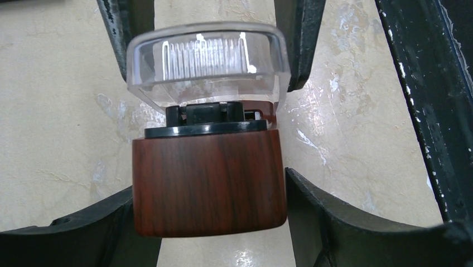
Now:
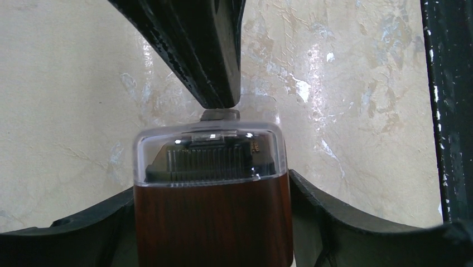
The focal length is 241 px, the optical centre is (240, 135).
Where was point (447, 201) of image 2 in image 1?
[434, 173]
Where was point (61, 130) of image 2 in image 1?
[42, 157]
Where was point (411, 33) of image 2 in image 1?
[367, 17]
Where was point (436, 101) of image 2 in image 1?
[403, 77]
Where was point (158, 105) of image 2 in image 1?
[134, 120]
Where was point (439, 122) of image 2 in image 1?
[410, 97]
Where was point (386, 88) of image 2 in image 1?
[353, 72]
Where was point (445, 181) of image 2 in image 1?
[428, 154]
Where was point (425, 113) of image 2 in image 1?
[395, 89]
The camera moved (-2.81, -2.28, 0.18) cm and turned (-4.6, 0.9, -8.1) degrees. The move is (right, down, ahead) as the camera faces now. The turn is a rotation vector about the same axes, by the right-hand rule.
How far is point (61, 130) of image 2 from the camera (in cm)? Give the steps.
Same point in image 1: (42, 157)
Lens distortion: small
With the camera's turn undone = (42, 157) rotated by (4.6, -0.9, 8.1) degrees = (36, 109)
Disparity in x = 36 − 61 = -25 px
Pixels from centre = 36 − 240 = -204 px
Depth = (focal length × move right − pixels from centre × move ahead) / disparity = (241 × (-2.81) − (-204) × 0.18) / (-25) = (-677.21 − (-36.72)) / (-25) = -640.49 / (-25) = 25.6 cm
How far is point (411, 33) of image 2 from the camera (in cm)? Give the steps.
Same point in image 1: (367, 17)
Lens distortion: small
With the camera's turn undone = (367, 17) rotated by (4.6, -0.9, 8.1) degrees = (384, 13)
Disparity in x = 384 − 411 = -27 px
Pixels from centre = 384 − 240 = 144 px
Depth = (focal length × move right − pixels from centre × move ahead) / disparity = (241 × (-2.81) − 144 × 0.18) / (-27) = (-677.21 − 25.92) / (-27) = -703.13 / (-27) = 26.0 cm
